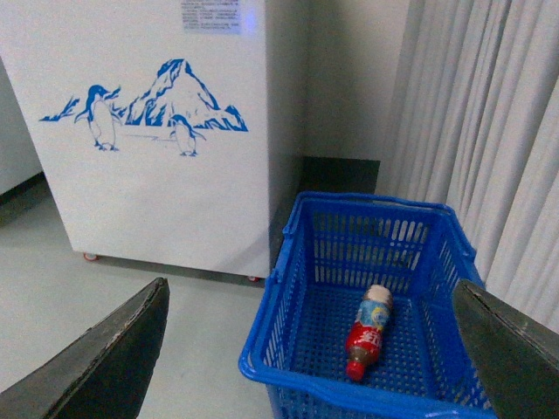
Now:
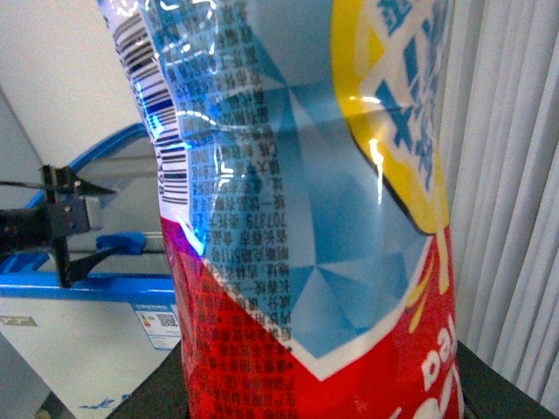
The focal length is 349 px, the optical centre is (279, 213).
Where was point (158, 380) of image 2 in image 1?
on the gripper
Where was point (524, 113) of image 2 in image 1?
out of view
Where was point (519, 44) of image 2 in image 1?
out of view
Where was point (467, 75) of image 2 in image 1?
out of view
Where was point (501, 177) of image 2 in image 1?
[532, 76]
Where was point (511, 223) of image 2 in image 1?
[535, 129]
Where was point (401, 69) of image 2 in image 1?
out of view
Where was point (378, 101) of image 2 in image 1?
out of view
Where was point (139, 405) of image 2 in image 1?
on the gripper
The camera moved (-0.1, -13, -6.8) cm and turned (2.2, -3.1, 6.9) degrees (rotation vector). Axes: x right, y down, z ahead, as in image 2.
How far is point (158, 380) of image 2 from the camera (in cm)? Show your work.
Same point in image 1: it moves with the camera, so can't triangulate
Depth ≈ 6.5 cm
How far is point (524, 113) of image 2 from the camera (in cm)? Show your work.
Same point in image 1: out of view, so can't triangulate
Depth ≈ 40.3 cm
